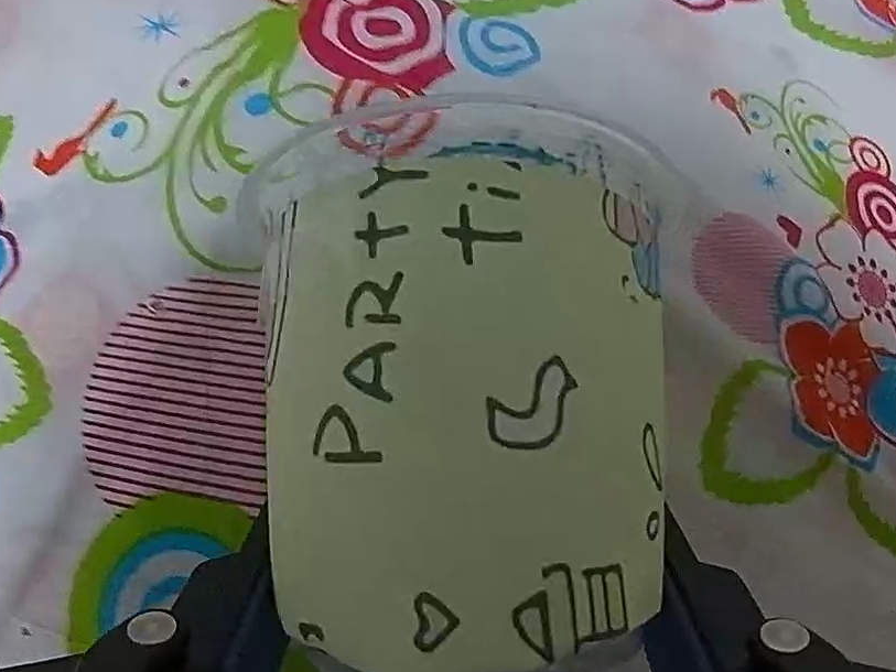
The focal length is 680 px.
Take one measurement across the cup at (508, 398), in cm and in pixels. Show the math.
Actual size ≈ 5.4 cm
Opposite edges: (267, 385), (663, 407)
Size in the image = √((663 - 267)² + (407 - 385)²) = 397 px
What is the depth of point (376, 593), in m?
0.075
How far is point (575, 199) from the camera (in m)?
0.087
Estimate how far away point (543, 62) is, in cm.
19.4
